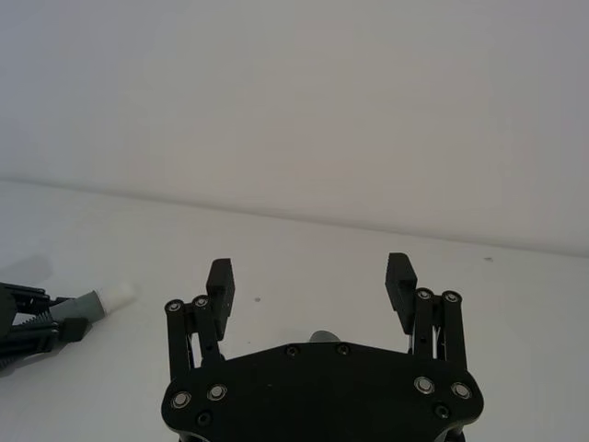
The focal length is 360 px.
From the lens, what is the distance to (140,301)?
333 millimetres

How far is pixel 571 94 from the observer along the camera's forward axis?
0.315 m

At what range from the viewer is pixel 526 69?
1.024ft

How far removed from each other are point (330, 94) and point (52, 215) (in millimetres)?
385

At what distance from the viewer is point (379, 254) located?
39.1 centimetres

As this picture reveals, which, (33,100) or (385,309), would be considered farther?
(33,100)

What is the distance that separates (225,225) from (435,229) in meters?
0.250

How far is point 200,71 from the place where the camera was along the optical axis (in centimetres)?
39.1

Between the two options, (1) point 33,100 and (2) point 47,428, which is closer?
(2) point 47,428

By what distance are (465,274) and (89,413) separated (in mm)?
342

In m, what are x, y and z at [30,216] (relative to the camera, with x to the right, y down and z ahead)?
(-0.342, -0.005, 0.462)

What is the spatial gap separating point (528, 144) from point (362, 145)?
16.0 centimetres

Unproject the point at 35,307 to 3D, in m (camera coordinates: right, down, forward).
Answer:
(-0.221, 0.073, 0.303)

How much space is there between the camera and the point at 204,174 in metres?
0.464

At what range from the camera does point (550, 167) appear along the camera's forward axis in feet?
1.153

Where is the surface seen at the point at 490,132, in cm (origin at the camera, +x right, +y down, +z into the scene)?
(18.9, -8.6, 34.9)

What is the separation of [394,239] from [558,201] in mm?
168

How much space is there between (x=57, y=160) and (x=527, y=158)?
1.948ft

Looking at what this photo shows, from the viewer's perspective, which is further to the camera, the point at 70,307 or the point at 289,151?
the point at 289,151

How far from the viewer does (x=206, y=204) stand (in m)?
0.489

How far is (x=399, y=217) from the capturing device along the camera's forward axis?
423 millimetres
